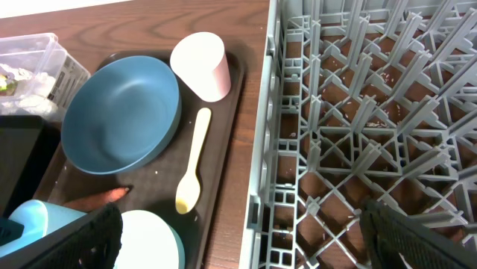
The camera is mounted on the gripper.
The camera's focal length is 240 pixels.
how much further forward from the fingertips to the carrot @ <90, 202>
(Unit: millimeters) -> 199 mm
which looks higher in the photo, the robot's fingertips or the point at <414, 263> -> the robot's fingertips
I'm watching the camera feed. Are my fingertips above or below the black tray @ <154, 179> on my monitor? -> below
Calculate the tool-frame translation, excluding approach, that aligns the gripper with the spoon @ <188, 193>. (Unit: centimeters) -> left by 6.7 cm, then down by 14.0 cm
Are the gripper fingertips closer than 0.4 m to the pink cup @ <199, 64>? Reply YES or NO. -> YES
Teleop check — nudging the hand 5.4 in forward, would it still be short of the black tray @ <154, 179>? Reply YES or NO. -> YES
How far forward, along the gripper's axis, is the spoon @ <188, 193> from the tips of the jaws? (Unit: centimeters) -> 19.5 cm
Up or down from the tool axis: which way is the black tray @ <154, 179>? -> down
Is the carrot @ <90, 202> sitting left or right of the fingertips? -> left
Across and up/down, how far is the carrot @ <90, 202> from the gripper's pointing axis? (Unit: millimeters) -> left by 210 mm, then down by 162 mm
